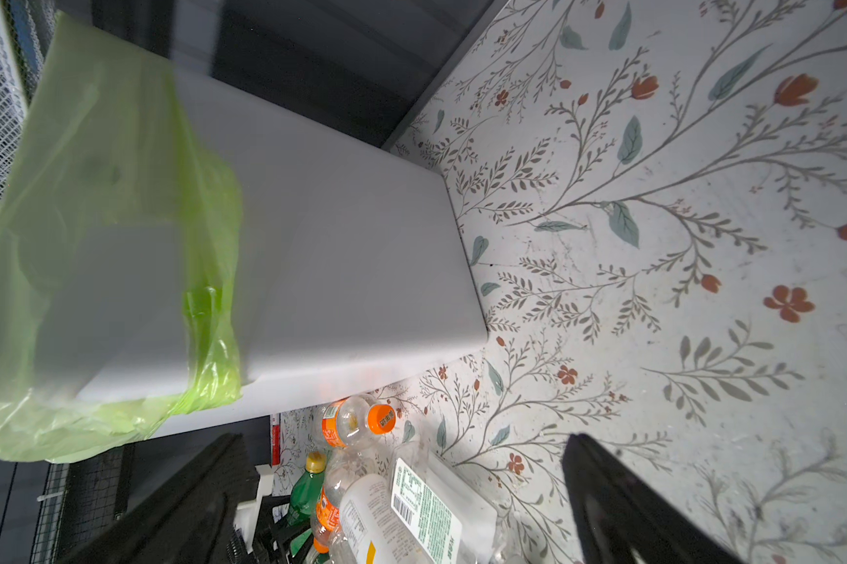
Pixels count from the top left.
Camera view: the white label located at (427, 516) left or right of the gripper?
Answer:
right
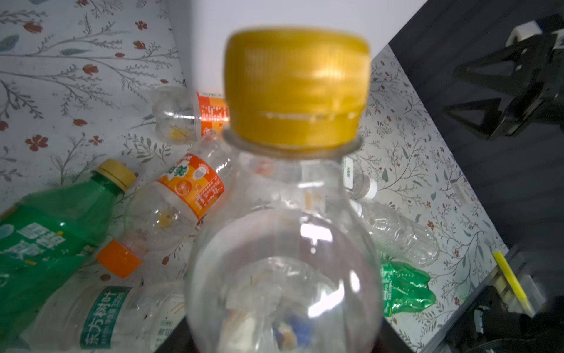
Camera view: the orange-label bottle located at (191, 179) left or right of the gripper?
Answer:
left
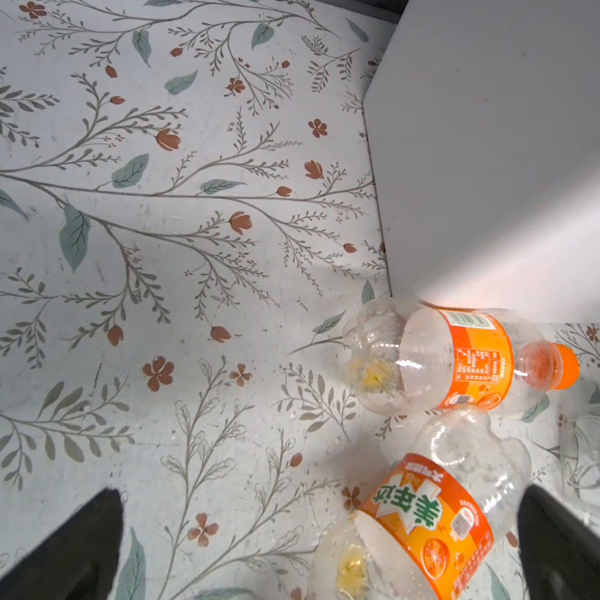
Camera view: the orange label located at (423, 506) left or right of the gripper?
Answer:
right
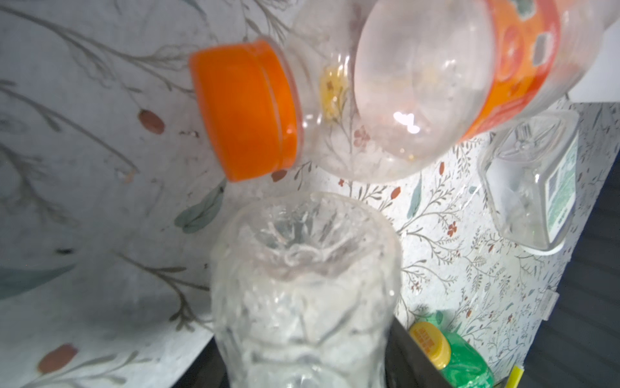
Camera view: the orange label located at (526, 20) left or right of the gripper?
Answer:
right
